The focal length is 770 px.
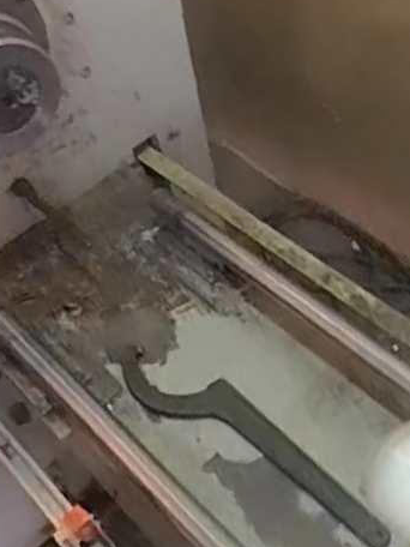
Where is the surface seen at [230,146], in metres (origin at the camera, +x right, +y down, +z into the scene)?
(0.058, -0.278, 1.688)

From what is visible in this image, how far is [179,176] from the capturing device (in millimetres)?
1032

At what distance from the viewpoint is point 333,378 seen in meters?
0.782

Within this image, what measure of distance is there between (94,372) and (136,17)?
40.4 centimetres

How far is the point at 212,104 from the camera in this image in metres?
1.631

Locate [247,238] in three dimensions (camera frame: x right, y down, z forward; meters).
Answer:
(0.051, -0.042, 0.906)

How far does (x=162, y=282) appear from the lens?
89.2 centimetres

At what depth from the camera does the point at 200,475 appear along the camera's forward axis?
0.749 metres

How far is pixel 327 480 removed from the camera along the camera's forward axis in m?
0.718

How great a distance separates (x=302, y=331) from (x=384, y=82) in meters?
0.798

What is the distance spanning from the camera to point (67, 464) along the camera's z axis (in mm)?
1234

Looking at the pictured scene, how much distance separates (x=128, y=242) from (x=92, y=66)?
209mm

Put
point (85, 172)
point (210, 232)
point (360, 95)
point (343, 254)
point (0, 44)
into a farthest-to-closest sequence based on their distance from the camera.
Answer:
point (343, 254) → point (360, 95) → point (85, 172) → point (210, 232) → point (0, 44)

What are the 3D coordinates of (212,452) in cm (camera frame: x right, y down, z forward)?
(0.8, 17.6, 75.9)

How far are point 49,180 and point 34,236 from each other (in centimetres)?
7.6

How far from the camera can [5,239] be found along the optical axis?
3.149ft

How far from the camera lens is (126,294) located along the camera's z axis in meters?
0.896

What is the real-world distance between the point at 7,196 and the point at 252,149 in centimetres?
85.0

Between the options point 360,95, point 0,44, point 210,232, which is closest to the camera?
point 0,44

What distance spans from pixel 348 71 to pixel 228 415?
0.916m

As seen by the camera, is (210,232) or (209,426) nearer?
(209,426)

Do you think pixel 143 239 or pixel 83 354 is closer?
pixel 83 354
